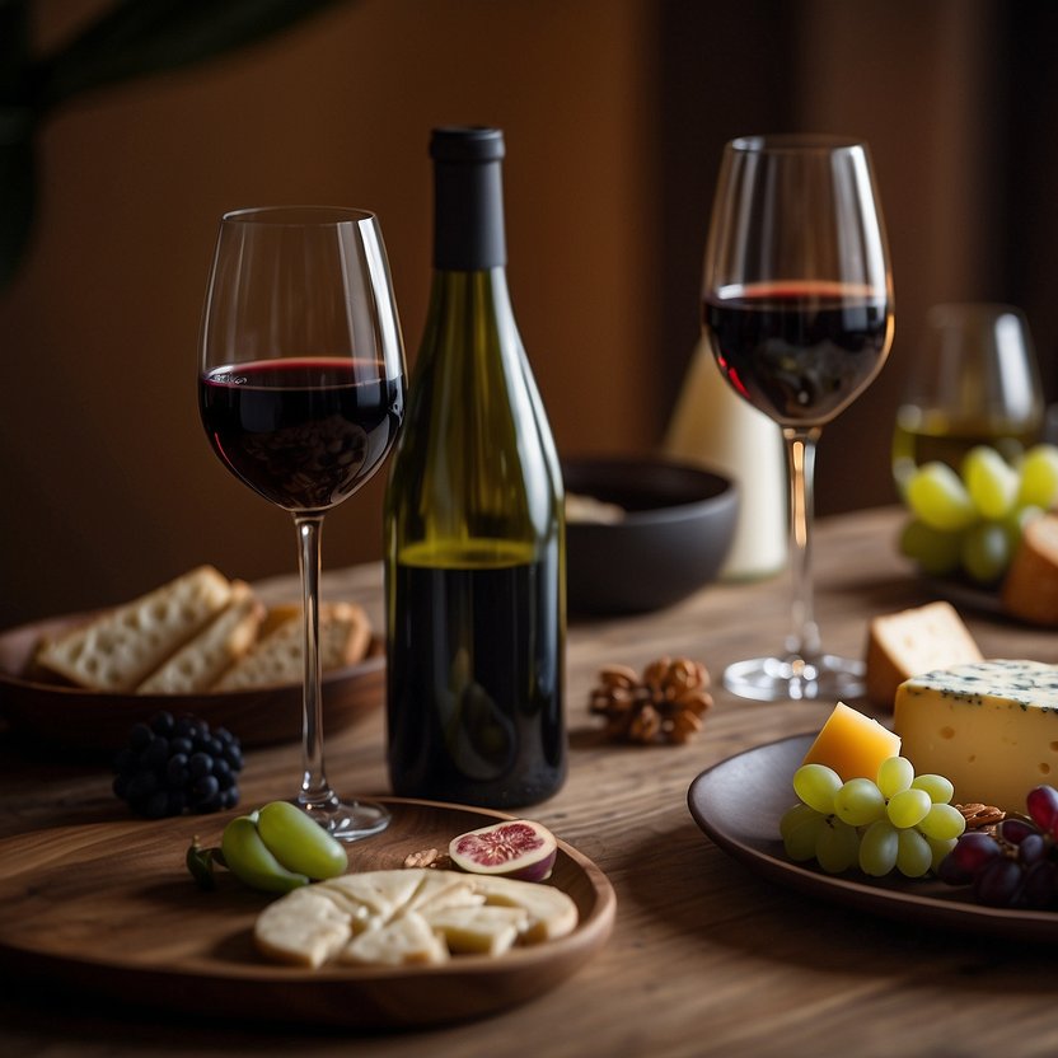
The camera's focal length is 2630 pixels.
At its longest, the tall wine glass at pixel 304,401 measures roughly 9.2 inches.
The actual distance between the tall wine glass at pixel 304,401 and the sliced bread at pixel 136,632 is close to 10.8 inches.
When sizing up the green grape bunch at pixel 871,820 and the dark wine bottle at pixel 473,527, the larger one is the dark wine bottle.
